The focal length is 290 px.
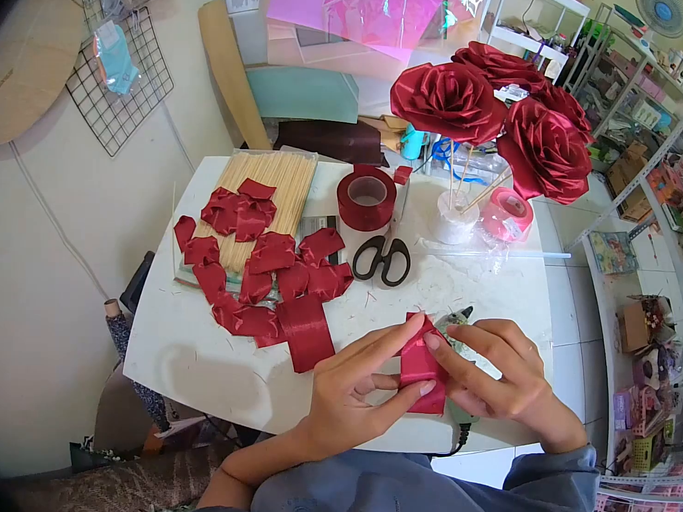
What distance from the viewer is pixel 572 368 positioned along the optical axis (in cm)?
87.1

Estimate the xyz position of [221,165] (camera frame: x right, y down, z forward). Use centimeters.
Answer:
(-21.4, -15.7, 45.3)

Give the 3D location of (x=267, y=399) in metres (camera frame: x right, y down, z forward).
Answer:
(-0.090, 0.165, 0.293)

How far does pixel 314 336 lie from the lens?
1.054 feet

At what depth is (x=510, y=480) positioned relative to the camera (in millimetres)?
239

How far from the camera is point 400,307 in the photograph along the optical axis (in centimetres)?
33.7

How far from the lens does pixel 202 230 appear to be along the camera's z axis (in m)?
0.371

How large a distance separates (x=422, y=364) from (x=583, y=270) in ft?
4.524

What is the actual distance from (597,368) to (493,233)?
1.152 meters

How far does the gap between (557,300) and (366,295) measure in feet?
3.822

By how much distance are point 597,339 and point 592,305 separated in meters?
0.168

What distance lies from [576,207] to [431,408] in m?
1.872

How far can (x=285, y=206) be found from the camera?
391 mm

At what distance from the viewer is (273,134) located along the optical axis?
59.53 inches

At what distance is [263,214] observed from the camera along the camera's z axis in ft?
1.228

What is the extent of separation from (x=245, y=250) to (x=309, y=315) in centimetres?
12.0

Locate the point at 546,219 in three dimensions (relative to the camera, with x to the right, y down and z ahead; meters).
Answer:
(1.050, -0.191, 1.182)

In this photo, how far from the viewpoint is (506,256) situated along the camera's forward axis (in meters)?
0.358
